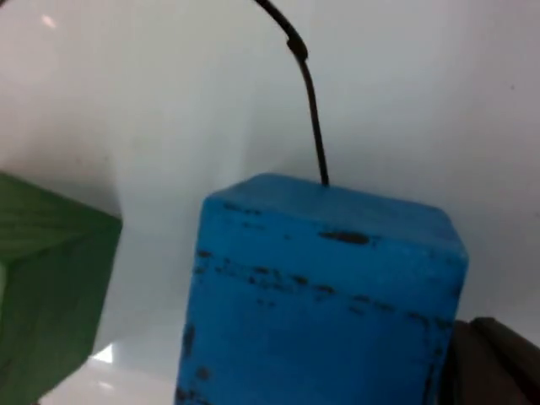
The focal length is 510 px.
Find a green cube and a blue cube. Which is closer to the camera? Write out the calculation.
Green cube: pixel (59, 242), depth ~ 13.0 cm
Blue cube: pixel (326, 287), depth ~ 9.7 cm
Compare the depths: 9.7 < 13.0
Closer: blue cube
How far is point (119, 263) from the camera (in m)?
0.163
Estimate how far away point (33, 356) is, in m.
0.133
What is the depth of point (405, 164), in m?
0.138
